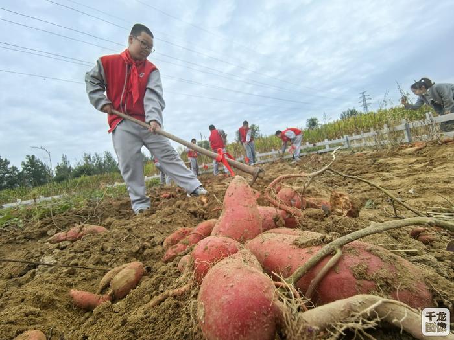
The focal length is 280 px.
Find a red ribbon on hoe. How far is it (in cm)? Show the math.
Location: (224, 160)
Opposite edges: (218, 148), (233, 175)
Size in the image = √((233 − 218)² + (175 − 148)²) = 31 px
Physical size ≈ 19.1 cm
Depth = focal length × physical size ÷ size in the image = 280 × 19.1 ÷ 31 = 172.5 cm
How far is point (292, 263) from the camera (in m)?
0.837
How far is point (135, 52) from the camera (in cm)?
207.7
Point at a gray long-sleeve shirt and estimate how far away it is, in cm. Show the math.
Location: (148, 99)
Opposite edges: (85, 81), (165, 103)
Size in the image = √((165 − 85)² + (103 − 81)²) = 83 px
Physical size ≈ 62.6 cm
Depth = focal length × physical size ÷ size in the image = 280 × 62.6 ÷ 83 = 211.2 cm
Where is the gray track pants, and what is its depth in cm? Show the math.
Location: (135, 162)
Opposite edges: (113, 130), (190, 192)
Size in the image = √((190 − 113)² + (192 − 130)²) = 99 px
Physical size ≈ 78.4 cm
Depth = focal length × physical size ÷ size in the image = 280 × 78.4 ÷ 99 = 221.7 cm
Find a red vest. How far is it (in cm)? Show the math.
Location: (124, 87)
Opposite edges: (114, 129), (119, 54)
Size in the image = √((119 − 114)² + (129 − 54)²) = 75 px
Physical size ≈ 57.5 cm
Depth = focal length × physical size ÷ size in the image = 280 × 57.5 ÷ 75 = 214.7 cm
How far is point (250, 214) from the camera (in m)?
1.081
